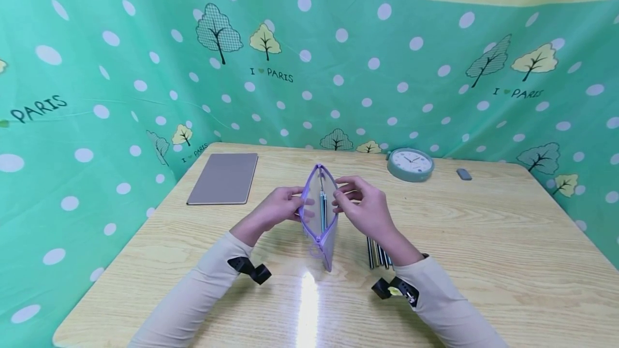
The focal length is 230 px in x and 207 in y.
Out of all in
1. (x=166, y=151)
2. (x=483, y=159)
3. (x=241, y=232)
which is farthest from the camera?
(x=483, y=159)

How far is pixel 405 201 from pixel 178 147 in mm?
661

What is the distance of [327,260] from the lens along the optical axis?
0.41 meters

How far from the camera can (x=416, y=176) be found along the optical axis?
62.3 centimetres

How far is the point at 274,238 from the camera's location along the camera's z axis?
19.33 inches

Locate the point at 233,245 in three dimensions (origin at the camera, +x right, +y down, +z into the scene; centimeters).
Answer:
(-12.1, 12.1, 34.4)

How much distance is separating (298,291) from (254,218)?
175 millimetres

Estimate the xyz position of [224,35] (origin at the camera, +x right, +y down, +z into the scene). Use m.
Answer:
(-0.199, -0.345, 0.505)

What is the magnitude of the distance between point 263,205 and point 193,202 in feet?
0.91

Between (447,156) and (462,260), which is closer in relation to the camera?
(462,260)

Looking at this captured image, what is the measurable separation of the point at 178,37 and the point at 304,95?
32.5 cm

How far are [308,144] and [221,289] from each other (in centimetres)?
51.1

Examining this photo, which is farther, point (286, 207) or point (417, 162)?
point (417, 162)

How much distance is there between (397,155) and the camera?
26.32 inches

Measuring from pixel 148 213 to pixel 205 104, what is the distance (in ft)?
1.19

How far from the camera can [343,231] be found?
50.7cm

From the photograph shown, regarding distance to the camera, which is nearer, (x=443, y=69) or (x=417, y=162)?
(x=443, y=69)

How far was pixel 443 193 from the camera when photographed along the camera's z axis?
593 mm

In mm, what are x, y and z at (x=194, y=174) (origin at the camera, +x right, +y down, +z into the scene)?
(-333, 1, 634)

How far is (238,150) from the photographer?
0.72m

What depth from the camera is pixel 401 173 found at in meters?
0.63

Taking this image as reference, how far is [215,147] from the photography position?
740 millimetres

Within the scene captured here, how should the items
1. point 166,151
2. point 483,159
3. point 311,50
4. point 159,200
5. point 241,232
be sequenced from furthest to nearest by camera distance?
point 483,159, point 166,151, point 159,200, point 311,50, point 241,232
